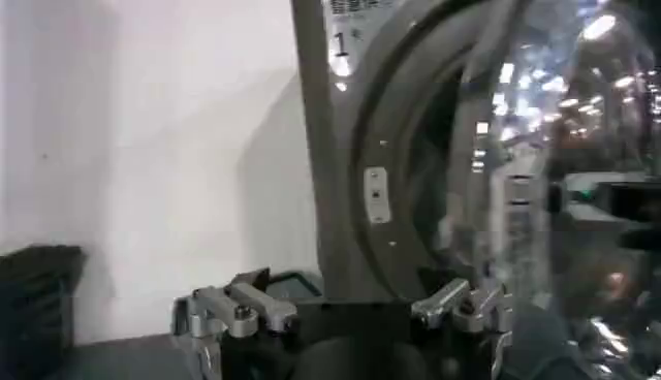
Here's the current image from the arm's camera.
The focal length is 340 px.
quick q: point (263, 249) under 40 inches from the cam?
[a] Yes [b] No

b

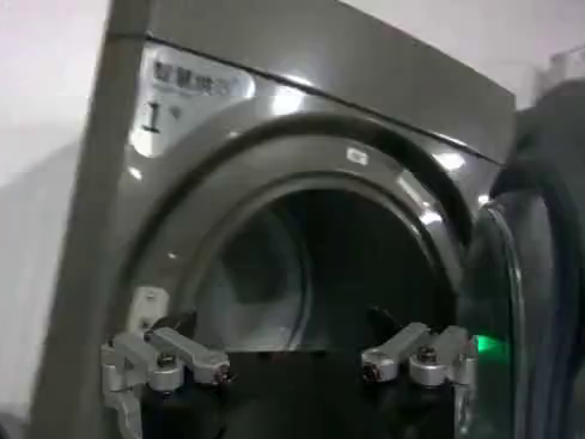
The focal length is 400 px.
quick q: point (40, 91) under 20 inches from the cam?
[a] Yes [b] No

b

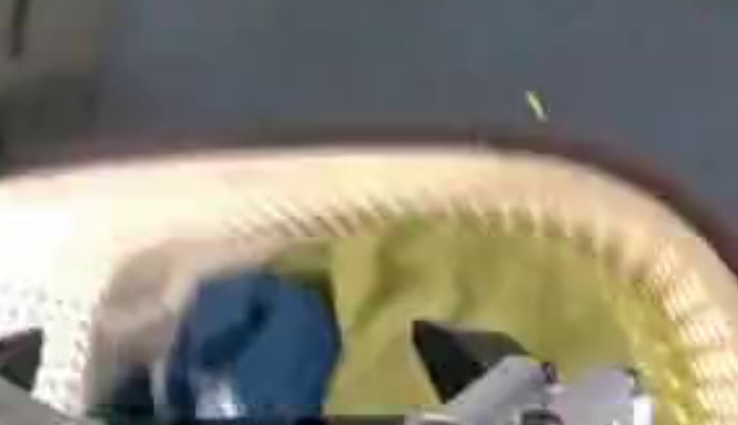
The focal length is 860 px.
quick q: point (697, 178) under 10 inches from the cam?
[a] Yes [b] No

b

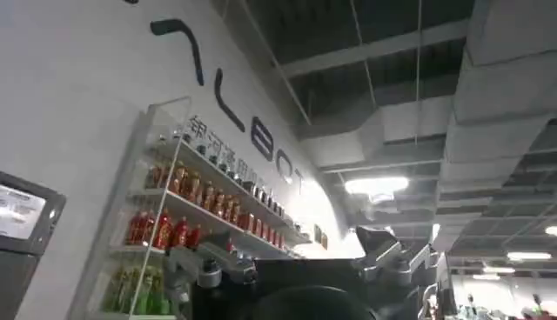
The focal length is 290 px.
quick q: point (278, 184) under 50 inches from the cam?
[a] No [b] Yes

a

